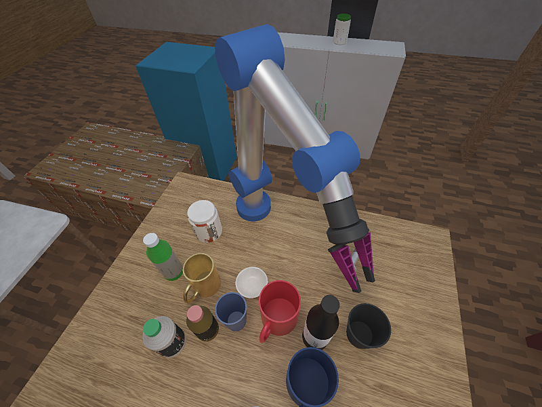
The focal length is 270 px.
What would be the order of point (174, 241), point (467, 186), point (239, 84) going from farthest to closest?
point (467, 186)
point (174, 241)
point (239, 84)

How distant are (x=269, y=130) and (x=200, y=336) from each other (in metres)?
1.714

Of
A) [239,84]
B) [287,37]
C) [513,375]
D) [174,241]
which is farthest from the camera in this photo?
[287,37]

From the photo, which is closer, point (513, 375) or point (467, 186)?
point (513, 375)

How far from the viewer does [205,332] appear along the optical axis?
56.5cm

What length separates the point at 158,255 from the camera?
2.015ft

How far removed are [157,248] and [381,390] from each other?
0.564m

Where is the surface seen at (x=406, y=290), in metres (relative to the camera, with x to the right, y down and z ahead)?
(0.343, 0.221, 0.683)

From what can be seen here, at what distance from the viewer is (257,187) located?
0.726 meters

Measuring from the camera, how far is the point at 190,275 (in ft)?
2.187

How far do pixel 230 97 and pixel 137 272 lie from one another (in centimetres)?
225.3

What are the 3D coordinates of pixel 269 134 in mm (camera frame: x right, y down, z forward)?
(-8, -535, 2091)

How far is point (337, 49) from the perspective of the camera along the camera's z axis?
1.537 metres

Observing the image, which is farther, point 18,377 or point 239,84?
point 18,377

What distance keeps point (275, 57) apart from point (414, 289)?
63.0cm

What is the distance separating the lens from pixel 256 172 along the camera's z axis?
0.687 meters

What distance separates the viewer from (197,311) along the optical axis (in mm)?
538

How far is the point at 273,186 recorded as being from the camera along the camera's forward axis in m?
1.883

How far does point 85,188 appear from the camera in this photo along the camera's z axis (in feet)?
4.749

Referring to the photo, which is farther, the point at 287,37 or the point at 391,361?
the point at 287,37

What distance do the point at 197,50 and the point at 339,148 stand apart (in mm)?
1325

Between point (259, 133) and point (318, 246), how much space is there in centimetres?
36.8

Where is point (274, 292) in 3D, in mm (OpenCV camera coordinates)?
(9, 212, 639)
